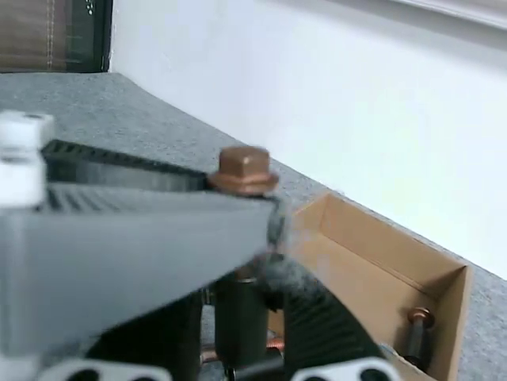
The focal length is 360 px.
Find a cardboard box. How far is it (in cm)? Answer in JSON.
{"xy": [381, 269], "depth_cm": 36.4}
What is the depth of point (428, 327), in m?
0.292
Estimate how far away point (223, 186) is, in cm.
10.1
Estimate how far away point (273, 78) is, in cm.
51.1
